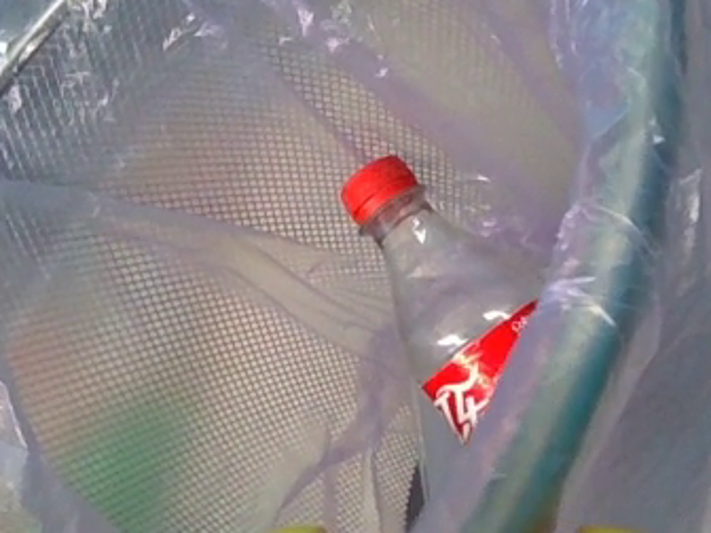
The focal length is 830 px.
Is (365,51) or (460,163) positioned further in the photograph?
(460,163)

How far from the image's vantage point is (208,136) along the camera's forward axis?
308 millimetres

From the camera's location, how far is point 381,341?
359 mm

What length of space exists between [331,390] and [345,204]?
82 millimetres

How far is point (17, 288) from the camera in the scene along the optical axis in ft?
0.94

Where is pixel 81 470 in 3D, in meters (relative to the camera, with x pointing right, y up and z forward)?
(-0.093, -0.070, 0.292)

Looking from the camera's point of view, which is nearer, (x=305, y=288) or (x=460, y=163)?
(x=460, y=163)

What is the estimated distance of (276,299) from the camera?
34.0 cm

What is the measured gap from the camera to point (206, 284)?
0.32 metres

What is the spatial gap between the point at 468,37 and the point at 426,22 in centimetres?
1.5

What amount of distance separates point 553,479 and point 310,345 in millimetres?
269

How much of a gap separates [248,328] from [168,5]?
4.97 inches

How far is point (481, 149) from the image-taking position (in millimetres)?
304

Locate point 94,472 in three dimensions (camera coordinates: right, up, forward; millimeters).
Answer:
(-89, -71, 295)

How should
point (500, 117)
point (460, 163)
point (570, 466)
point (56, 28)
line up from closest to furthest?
point (570, 466) < point (56, 28) < point (500, 117) < point (460, 163)

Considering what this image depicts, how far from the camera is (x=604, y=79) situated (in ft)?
0.34

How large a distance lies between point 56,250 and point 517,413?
0.24 metres

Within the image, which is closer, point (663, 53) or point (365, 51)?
point (663, 53)

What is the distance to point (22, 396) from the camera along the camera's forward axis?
0.930 ft

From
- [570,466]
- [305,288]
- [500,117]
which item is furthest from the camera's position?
[305,288]

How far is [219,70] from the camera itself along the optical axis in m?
0.29

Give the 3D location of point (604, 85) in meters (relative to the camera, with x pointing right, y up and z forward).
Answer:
(0.031, 0.023, 0.102)

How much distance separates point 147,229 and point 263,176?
48 mm
